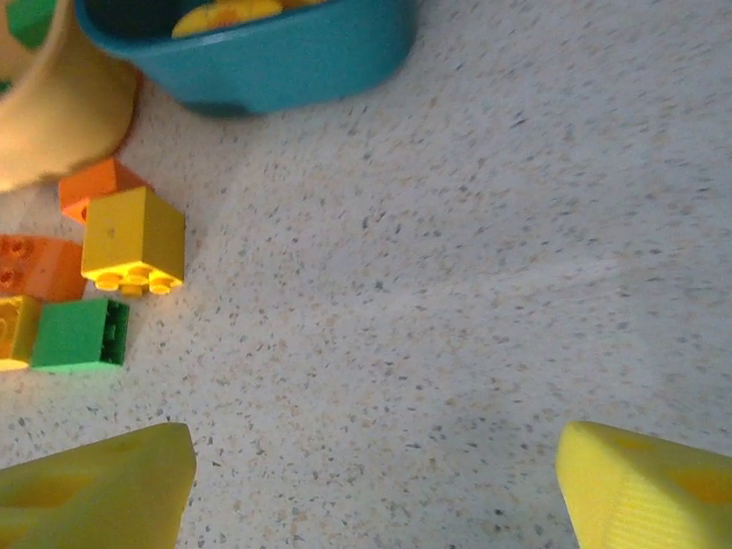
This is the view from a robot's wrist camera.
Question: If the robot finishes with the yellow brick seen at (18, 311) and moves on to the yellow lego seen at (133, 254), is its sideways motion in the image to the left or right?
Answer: right

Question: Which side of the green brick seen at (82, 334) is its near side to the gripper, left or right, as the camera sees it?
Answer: right

